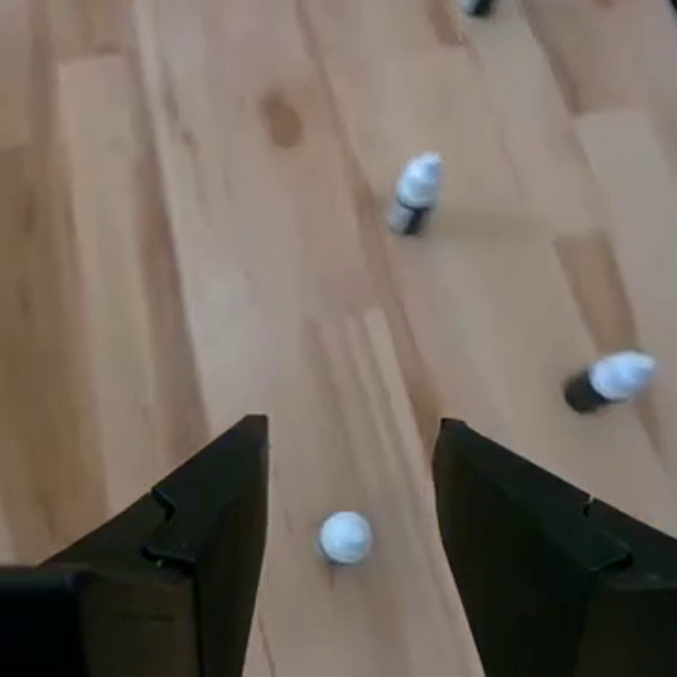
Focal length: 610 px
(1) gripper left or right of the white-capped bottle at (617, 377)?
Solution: left
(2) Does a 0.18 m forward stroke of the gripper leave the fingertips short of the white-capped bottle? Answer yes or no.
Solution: no
